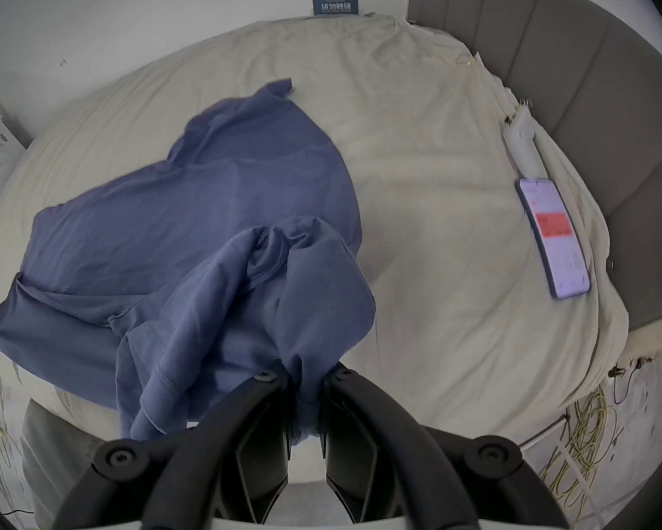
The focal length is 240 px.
Q: How much distance separates the camera from the point at (475, 94)? Use centimeters. Just the number.
A: 30.6
Q: What depth does the camera see the point at (266, 119) at? Use centimeters. Just the number.
A: 29.1
Q: Depth reading at the point at (518, 227)? Use centimeters. Just the number.
A: 23.1
Q: please estimate depth for the point at (218, 409)
Use centimeters. Just the number.
A: 6.3
Q: The point at (471, 428) is how far from the camera? Use centimeters. Just the number.
A: 16.6
Q: Are the camera and the point at (440, 77) separated by more than 70 cm? Yes or no?
A: no
Q: distance from camera to the point at (492, 185)? Use centimeters. Just the number.
A: 25.0
